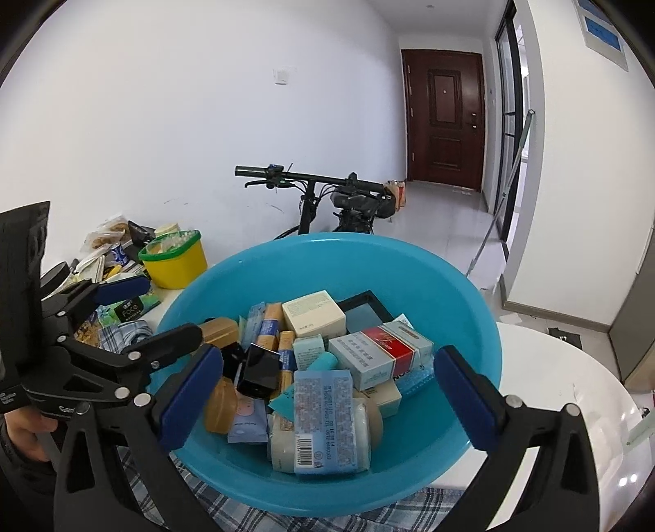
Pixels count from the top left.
> Estimate how far the surface at 292,327 lies from the surface at 112,240 in the physical scene.
About 59.1 centimeters
> Give me the range from the camera to the surface at 187,79.
About 58.1 centimeters
> Of the surface at 292,327 and the surface at 112,240, which sits deeper in the scene?
The surface at 112,240
> For this image, is the camera closer to the surface at 324,354 or not, when compared with the surface at 523,251? (yes/no)
Yes
